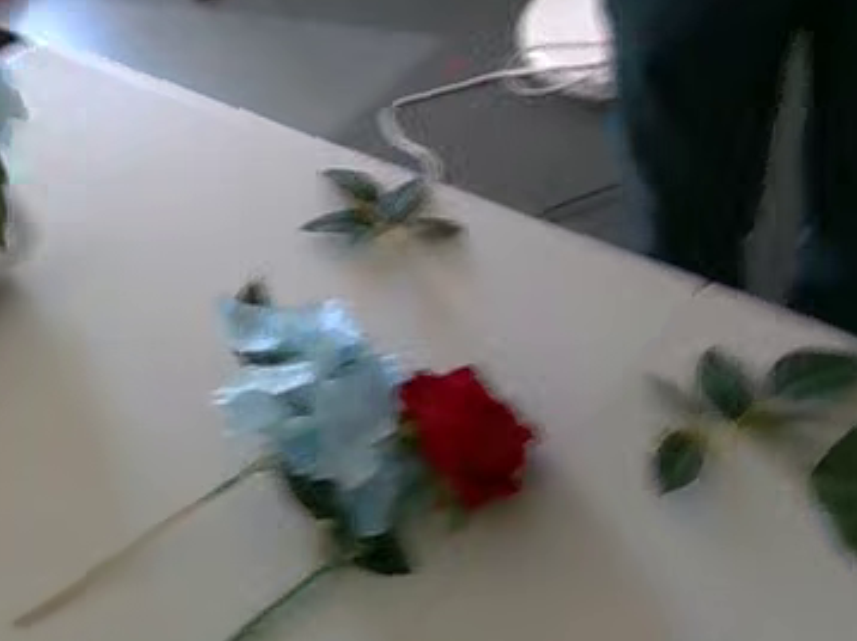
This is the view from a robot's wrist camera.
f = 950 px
### For a 1 inch opening, is the red rose narrow enough?
[A] Yes [B] No
[B]

### How long is the red rose, as best you can tell?
[A] 0.8 inches [B] 3.5 inches [C] 1.6 inches
[B]

